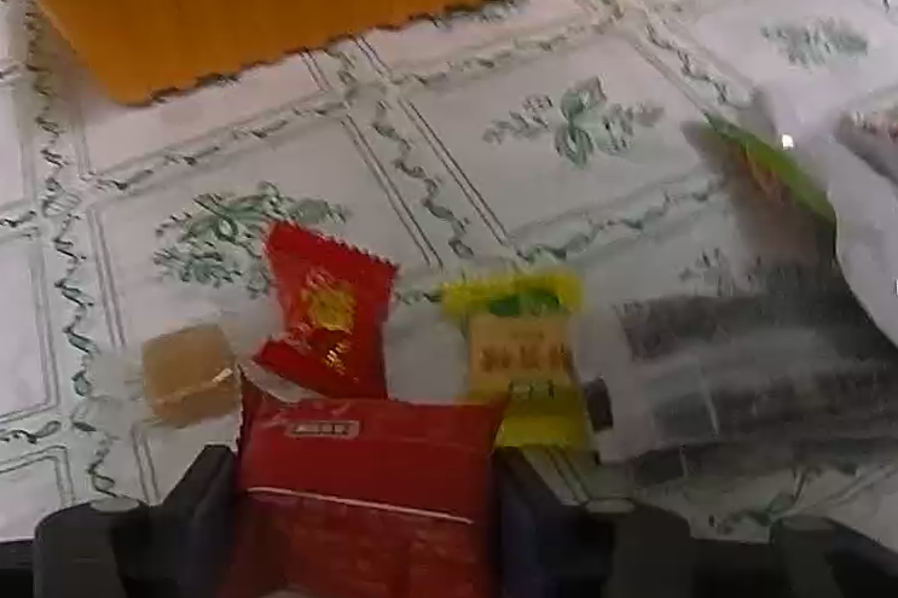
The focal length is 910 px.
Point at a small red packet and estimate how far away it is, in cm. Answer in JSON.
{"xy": [329, 306], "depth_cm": 19.6}
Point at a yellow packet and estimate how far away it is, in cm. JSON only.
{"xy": [516, 360], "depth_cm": 18.8}
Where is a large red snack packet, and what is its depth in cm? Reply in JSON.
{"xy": [365, 451], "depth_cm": 14.2}
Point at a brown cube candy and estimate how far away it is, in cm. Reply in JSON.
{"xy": [184, 372], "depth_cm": 20.2}
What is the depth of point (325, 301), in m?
0.20
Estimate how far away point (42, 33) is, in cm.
34.8
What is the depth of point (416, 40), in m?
0.30
